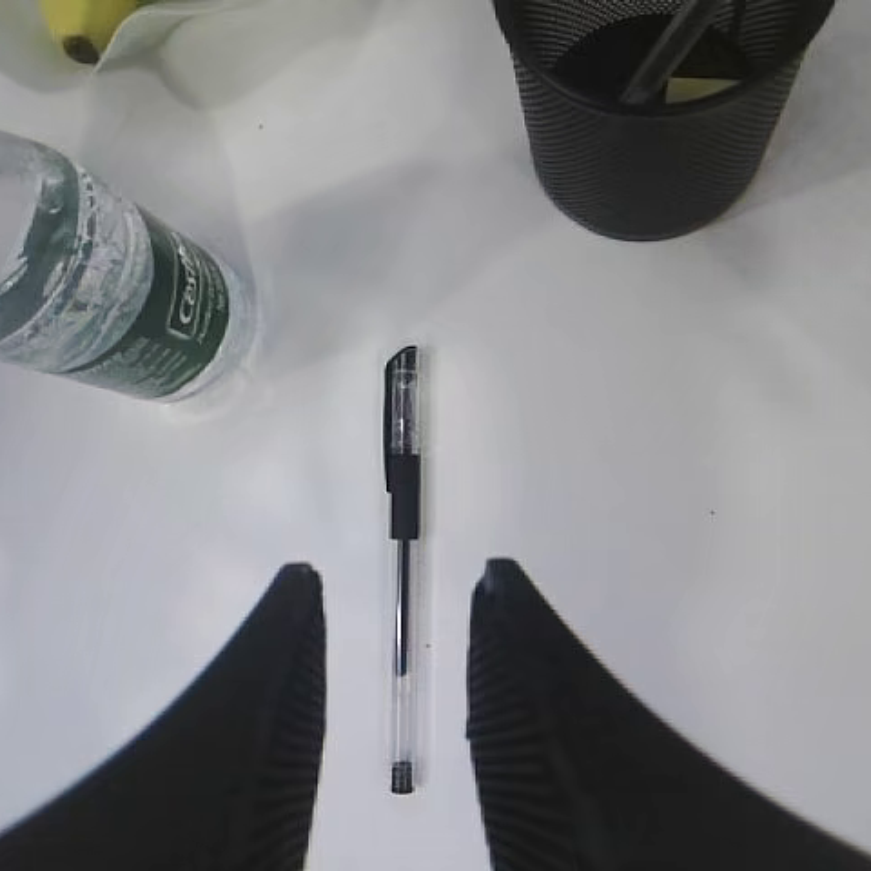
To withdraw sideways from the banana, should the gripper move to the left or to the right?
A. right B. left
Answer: A.
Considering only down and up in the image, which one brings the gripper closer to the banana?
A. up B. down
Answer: A.
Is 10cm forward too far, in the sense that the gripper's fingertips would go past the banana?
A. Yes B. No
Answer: B.
